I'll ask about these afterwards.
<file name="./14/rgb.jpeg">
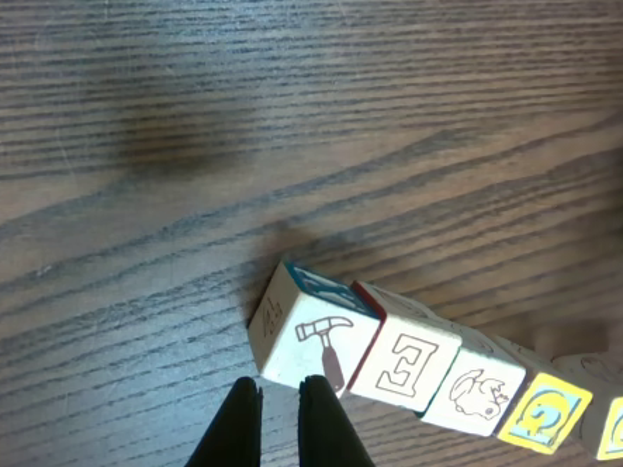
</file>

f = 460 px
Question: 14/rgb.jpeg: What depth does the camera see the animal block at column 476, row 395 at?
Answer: 16.1 cm

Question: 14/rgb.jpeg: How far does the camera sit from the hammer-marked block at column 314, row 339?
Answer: 13.7 cm

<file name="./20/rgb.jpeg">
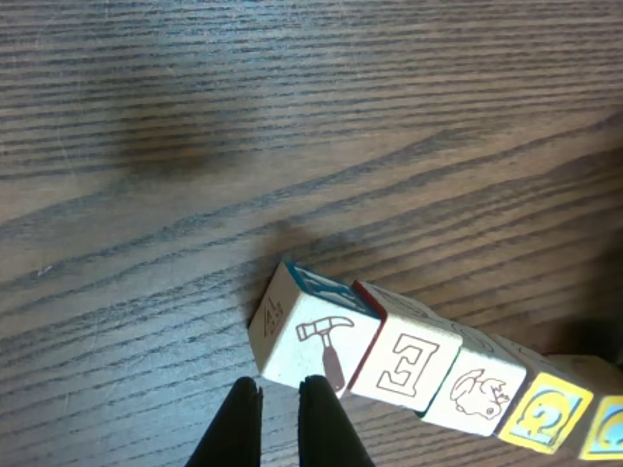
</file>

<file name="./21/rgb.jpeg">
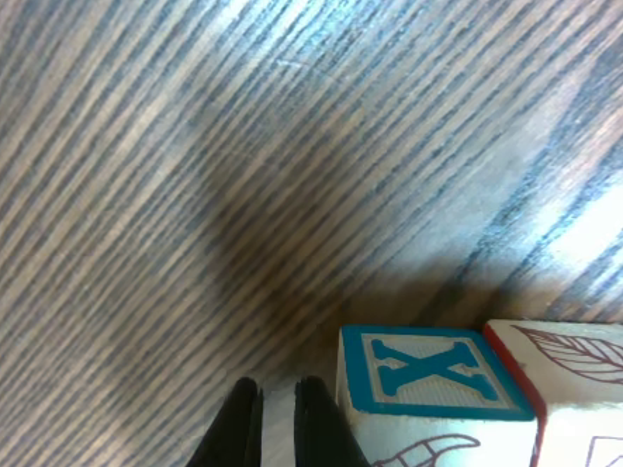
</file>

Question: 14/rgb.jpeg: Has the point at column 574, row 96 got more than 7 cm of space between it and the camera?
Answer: Yes

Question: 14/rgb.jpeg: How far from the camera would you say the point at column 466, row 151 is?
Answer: 16.8 cm

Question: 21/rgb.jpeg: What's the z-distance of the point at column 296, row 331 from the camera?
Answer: 10.3 cm

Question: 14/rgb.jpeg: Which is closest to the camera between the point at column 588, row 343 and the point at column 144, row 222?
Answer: The point at column 144, row 222

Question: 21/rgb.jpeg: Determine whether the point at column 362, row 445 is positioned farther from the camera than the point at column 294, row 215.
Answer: No

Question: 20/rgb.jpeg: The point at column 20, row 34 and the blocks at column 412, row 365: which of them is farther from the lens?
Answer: The blocks at column 412, row 365

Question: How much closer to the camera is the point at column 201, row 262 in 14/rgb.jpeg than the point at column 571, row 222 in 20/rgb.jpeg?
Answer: 3.6 cm

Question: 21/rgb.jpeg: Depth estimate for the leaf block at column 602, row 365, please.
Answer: 8.4 cm

